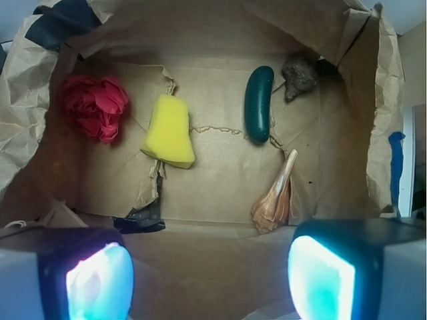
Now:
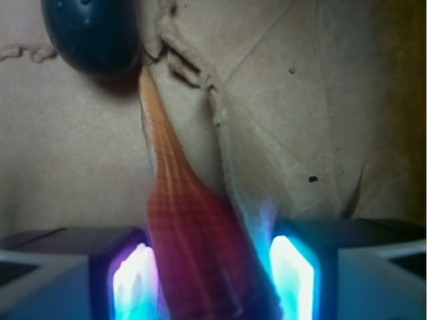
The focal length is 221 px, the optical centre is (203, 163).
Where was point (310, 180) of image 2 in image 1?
[309, 182]
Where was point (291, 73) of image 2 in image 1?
[307, 145]
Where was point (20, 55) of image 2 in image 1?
[228, 131]
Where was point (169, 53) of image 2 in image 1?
[271, 138]
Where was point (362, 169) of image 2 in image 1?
[328, 181]
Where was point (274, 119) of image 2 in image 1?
[299, 160]
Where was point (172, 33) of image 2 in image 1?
[271, 131]
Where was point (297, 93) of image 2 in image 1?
[308, 153]
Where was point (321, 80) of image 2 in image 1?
[318, 149]
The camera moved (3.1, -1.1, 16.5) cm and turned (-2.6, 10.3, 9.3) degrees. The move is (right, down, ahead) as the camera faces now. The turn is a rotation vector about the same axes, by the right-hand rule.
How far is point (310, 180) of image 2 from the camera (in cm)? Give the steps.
In image 1: (309, 182)
Lens distortion: small
With the camera's turn undone = (309, 182) rotated by (2.6, -10.3, -9.3) degrees = (264, 158)
Disparity in x = 264 - 310 = -46 px
Pixels from centre = 264 - 203 = 61 px
Depth = (focal length × move right - pixels from centre × move ahead) / disparity = (221 × 3.1 - 61 × 16.5) / (-46) = (685.1 - 1006.5) / (-46) = -321.4 / (-46) = 7.0 cm
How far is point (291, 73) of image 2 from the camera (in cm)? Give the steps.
In image 1: (307, 145)
Lens distortion: small
With the camera's turn undone = (307, 145) rotated by (2.6, -10.3, -9.3) degrees = (258, 124)
Disparity in y = 124 - 73 = 51 px
Pixels from centre = 124 - 163 = -39 px
Depth = (focal length × move down - pixels from centre × move ahead) / disparity = (221 × (-1.1) - (-39) × 16.5) / 51 = (-243.1 - (-643.5)) / 51 = 400.4 / 51 = 7.9 cm
